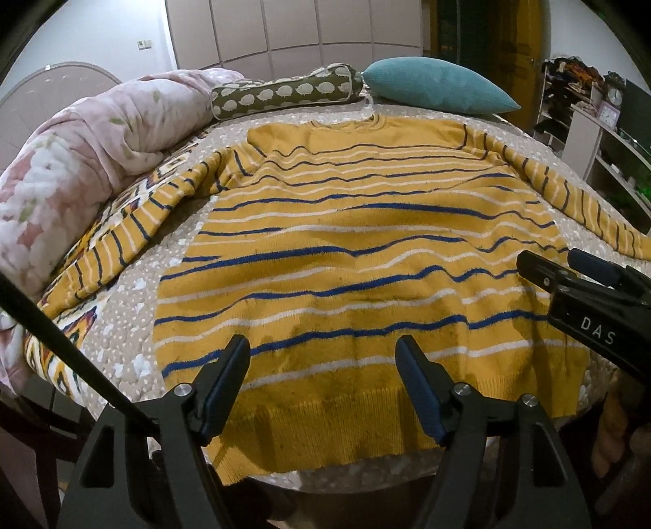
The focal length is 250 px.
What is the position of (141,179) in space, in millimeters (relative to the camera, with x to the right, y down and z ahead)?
(-400, -205, 412)

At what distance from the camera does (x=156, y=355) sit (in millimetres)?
132

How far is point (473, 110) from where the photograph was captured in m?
0.462

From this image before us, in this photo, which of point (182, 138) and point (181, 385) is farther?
point (182, 138)

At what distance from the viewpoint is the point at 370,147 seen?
0.325m

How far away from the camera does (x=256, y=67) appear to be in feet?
5.023

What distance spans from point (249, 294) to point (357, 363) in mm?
88

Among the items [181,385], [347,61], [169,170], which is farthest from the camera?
[347,61]

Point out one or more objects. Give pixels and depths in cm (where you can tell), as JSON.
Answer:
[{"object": "yellow sweater", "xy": [345, 251], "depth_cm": 18.9}, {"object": "teal cushion", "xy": [439, 86], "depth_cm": 43.5}, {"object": "pink floral duvet", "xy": [81, 154]}, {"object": "sheep-print bolster", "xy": [285, 91], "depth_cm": 51.0}]

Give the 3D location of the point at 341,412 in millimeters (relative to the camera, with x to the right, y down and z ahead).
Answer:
(10, 75, 120)

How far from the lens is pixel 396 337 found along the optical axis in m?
0.145

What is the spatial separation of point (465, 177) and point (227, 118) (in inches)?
25.08

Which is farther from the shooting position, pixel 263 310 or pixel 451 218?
pixel 451 218

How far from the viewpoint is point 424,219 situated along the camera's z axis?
0.200 meters

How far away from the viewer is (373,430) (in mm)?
114

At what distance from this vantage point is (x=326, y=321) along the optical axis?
0.153 m

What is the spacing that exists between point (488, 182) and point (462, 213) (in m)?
0.087

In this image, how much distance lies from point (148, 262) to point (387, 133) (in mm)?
388
